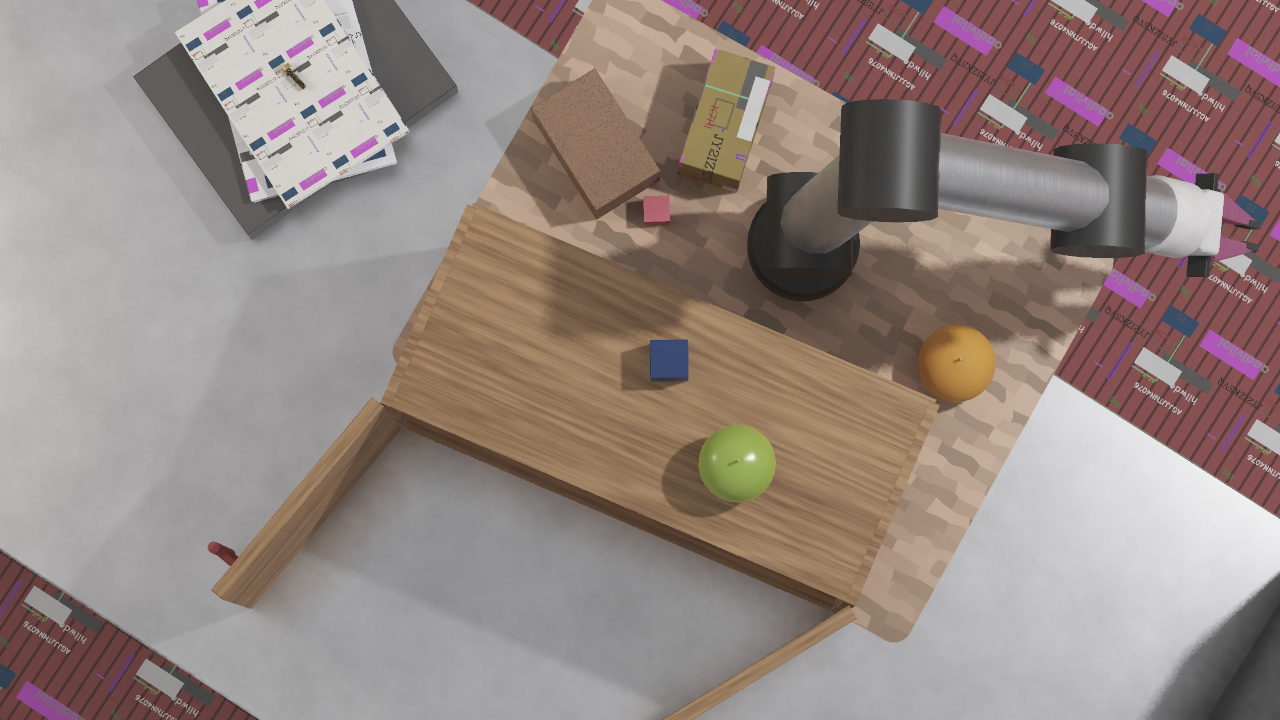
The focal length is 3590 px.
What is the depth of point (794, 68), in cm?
417.7
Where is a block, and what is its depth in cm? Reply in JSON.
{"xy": [669, 360], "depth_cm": 323.5}
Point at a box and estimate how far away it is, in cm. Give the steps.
Location: (595, 143)
Edges: (561, 89), (630, 198)
Span in the image = √((630 - 561)² + (198 - 89)²) = 129 px
Physical span ≈ 12.6 cm
Distance = focal length × physical span / span in the image = 3590 × 12.6 / 129 = 350.7 cm
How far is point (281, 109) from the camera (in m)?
3.487
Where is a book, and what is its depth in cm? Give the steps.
Location: (277, 106)
Edges: (232, 120), (352, 43)
Span in the image = √((352 - 232)² + (120 - 43)²) = 143 px
Physical span ≈ 13.9 cm
Distance = focal length × physical span / span in the image = 3590 × 13.9 / 143 = 349.0 cm
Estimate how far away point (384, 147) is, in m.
3.495
